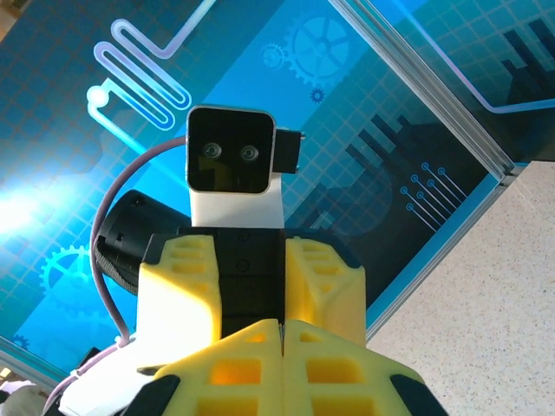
Can you tell how far the spot at column 491, row 52 is from the camera?
0.552m

Determine the distance from the spot at column 225, row 283 to the spot at column 447, row 180.
0.763m

For this image, determine the depth of the spot at column 35, row 333.
0.736m

What's the distance from my viewpoint to the spot at column 363, row 72?
0.719m

